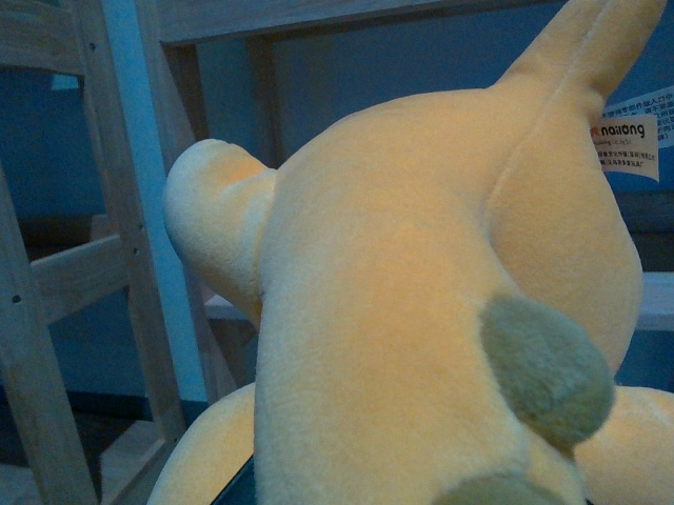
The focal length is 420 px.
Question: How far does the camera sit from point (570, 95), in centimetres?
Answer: 12.7 cm.

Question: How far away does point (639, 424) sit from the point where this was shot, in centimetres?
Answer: 10.8 cm.

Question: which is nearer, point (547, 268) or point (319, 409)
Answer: Point (319, 409).

